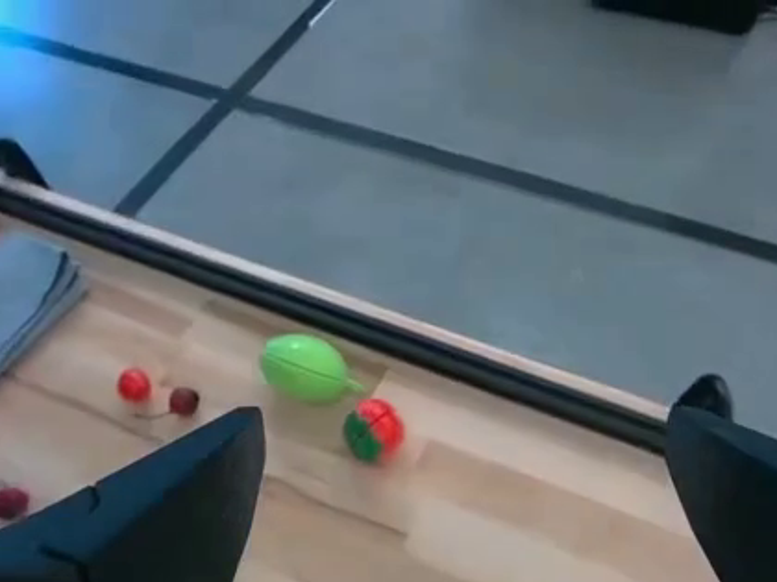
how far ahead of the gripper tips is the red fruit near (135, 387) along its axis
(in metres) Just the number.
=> 0.322
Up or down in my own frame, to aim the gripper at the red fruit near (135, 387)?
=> down
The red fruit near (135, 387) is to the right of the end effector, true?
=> No.
